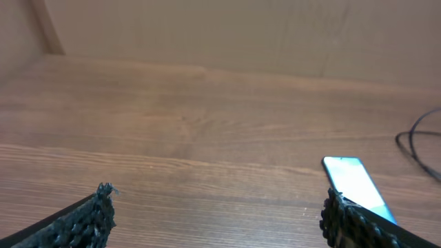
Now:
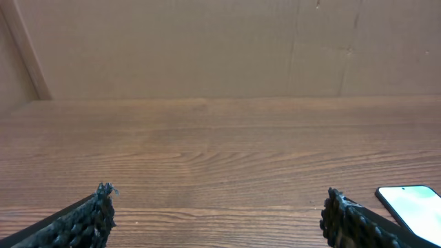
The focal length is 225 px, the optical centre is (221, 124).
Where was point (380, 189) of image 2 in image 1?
[325, 158]
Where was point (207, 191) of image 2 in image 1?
[201, 148]
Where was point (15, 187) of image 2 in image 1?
[55, 134]
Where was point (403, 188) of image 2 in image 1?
[341, 158]
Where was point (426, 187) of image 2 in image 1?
[356, 159]
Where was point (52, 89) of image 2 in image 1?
[63, 45]
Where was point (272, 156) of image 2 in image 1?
[253, 125]
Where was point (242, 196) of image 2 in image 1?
[227, 154]
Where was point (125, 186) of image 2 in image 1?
[140, 140]
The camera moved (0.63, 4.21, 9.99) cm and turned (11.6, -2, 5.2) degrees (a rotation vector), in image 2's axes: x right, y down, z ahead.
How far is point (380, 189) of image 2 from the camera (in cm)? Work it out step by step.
Match in image 1: (325, 158)
Lens distortion: small
With the camera's turn undone = (325, 158) rotated by (-11.6, 2, -5.2) degrees = (345, 197)
Shift in x = 345 - 380 = -35 px
Pixels from centre = 345 - 221 = 124 px
Depth = (focal length * move right - pixels from centre * move ahead) / shift = (225 * 0.63 - 124 * 9.99) / (-35) = (141.75 - 1238.76) / (-35) = -1097.01 / (-35) = 31.3 cm
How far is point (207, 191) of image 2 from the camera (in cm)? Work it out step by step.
Match in image 1: (201, 148)
Lens distortion: small
With the camera's turn undone = (201, 148) rotated by (-11.6, 2, -5.2) degrees = (213, 197)
Shift in x = 213 - 207 = 6 px, too small to triangulate
Depth by eye: about 32.7 cm
